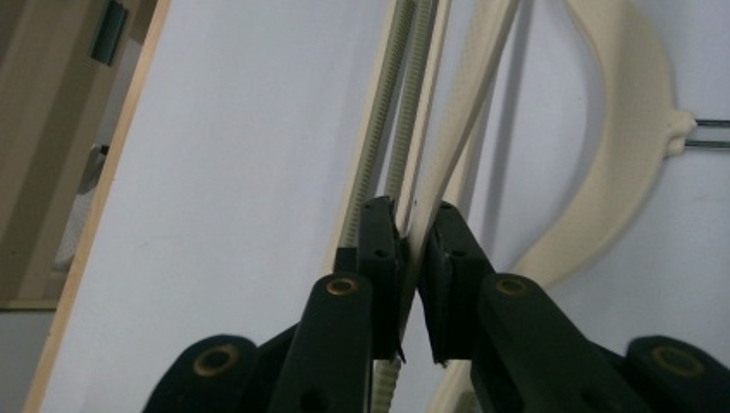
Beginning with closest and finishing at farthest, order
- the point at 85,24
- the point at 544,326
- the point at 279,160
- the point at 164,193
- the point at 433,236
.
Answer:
the point at 544,326, the point at 433,236, the point at 279,160, the point at 164,193, the point at 85,24

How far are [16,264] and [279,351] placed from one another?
4.794 ft

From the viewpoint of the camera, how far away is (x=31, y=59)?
110.3 cm

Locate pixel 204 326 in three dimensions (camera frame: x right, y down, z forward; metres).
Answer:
(-0.102, 0.076, 0.235)

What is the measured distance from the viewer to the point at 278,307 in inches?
8.00

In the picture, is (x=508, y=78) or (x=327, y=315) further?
(x=508, y=78)

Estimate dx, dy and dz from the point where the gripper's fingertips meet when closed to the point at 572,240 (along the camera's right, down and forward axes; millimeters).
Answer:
(63, 4, 17)

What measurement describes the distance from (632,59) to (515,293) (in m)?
0.116

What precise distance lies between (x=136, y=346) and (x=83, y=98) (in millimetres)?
1288

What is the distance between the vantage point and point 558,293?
5.15 inches

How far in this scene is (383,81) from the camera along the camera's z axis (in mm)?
195

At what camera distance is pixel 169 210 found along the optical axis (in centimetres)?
28.8

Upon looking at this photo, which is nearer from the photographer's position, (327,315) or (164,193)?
(327,315)

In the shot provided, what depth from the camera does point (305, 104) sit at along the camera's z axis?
228mm

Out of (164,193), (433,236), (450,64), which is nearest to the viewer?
(433,236)

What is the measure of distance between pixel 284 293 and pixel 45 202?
4.391 ft

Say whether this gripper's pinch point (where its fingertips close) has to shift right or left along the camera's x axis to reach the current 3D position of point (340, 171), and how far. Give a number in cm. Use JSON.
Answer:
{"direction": "left", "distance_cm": 2.3}

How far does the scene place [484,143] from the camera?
0.522 ft

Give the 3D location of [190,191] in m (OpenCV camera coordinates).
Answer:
(-0.131, -0.011, 0.278)

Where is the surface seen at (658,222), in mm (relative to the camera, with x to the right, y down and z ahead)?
(95, 5, 120)

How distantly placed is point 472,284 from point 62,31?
1.553 metres

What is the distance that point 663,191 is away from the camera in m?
0.121

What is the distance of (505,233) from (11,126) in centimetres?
144.7

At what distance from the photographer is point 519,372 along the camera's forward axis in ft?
0.177

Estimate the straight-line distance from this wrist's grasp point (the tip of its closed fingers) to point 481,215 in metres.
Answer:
0.055

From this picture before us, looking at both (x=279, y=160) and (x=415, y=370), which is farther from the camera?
(x=279, y=160)

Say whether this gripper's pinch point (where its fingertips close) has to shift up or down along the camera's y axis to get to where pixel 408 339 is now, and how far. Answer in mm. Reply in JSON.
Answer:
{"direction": "down", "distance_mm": 49}
